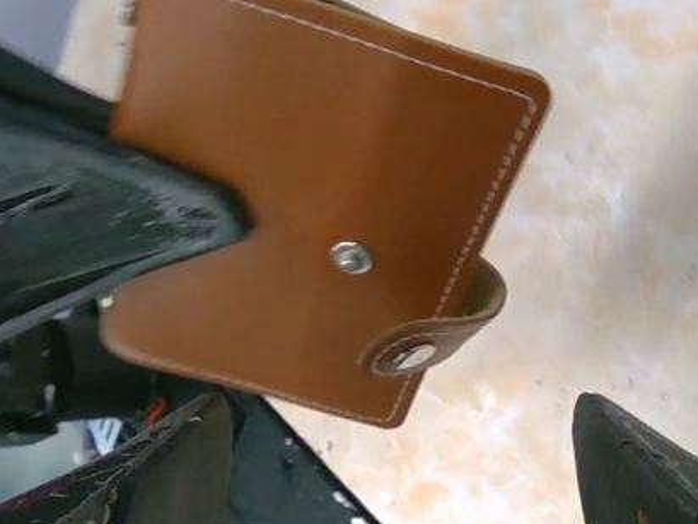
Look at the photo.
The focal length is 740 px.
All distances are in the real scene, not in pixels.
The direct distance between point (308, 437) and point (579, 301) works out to 172mm.
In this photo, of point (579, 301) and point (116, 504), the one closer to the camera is point (116, 504).
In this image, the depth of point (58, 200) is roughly 159mm.
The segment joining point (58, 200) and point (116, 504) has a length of 85mm.
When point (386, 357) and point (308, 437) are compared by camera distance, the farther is point (308, 437).
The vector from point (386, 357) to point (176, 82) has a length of 75mm.
